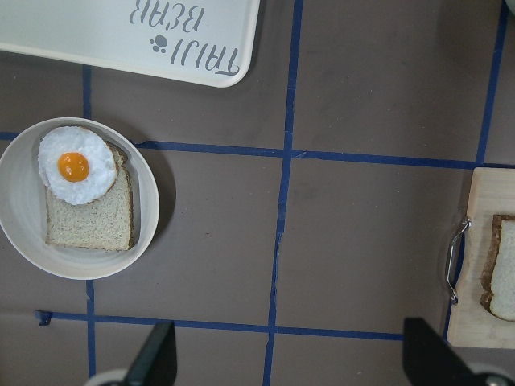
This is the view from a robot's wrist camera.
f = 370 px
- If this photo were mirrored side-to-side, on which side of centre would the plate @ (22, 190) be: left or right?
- Right.
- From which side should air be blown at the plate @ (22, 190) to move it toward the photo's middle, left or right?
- Left.
